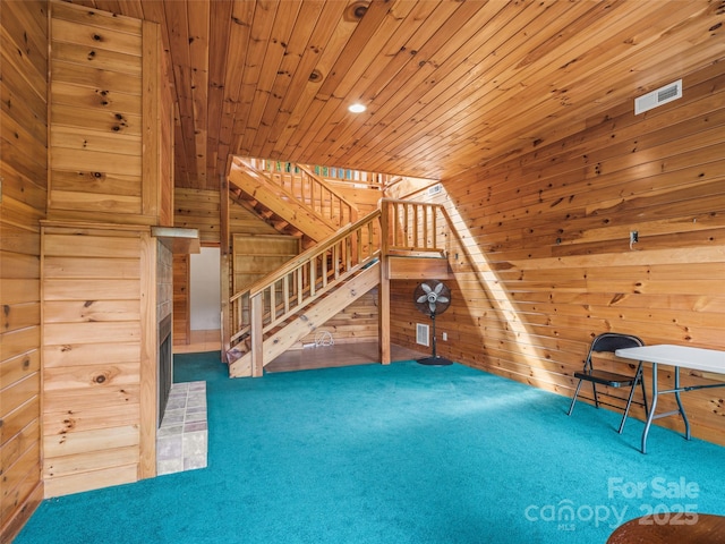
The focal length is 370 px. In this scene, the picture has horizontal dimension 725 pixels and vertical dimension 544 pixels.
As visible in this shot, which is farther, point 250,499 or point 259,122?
point 259,122

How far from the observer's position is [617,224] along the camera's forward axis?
3.36 m

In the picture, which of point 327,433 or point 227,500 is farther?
point 327,433

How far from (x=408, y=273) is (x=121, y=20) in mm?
4164

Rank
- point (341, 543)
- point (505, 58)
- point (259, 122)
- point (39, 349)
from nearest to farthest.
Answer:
point (341, 543)
point (39, 349)
point (505, 58)
point (259, 122)

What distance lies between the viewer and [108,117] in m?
2.19

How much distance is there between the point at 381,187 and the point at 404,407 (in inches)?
207

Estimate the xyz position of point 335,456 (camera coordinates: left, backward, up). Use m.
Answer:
(0.18, -2.56, -1.26)

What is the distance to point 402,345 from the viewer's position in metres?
6.98

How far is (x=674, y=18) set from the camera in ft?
7.29

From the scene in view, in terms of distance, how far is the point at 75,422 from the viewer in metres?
2.10

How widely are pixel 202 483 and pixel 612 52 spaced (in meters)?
3.84

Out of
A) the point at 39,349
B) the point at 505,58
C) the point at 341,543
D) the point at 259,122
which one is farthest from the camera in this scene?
the point at 259,122

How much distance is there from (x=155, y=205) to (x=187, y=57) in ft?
3.77

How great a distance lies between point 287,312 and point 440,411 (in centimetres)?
237

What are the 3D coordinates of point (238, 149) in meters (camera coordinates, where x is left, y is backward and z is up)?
(1.45, -4.37, 1.44)

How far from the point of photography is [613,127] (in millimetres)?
3365

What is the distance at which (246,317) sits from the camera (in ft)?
22.3

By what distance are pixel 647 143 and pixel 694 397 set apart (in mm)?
2055

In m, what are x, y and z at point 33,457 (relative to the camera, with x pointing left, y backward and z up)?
(1.72, -1.96, -0.97)

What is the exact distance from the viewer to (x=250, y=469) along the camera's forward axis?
2.37 m

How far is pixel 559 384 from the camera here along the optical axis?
394 cm

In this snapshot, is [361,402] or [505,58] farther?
[361,402]
